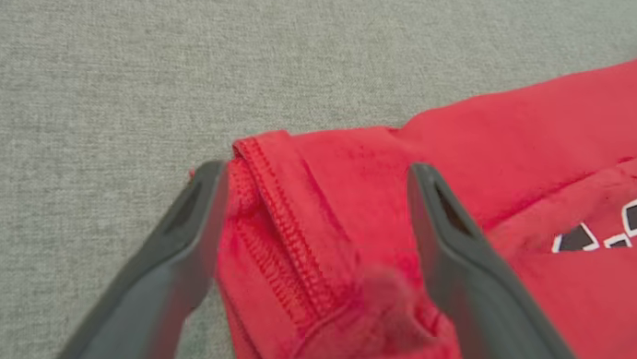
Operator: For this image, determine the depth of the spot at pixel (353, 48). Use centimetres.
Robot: roughly 21.2 cm
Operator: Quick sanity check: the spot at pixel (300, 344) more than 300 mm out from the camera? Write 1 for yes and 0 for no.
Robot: 0
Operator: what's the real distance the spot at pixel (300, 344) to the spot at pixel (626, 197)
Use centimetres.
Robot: roughly 18.6 cm
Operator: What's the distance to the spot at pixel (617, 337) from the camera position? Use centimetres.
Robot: roughly 18.3 cm
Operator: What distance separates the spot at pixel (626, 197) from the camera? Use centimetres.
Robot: roughly 22.3 cm
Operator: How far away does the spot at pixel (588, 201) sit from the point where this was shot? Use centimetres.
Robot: roughly 20.7 cm
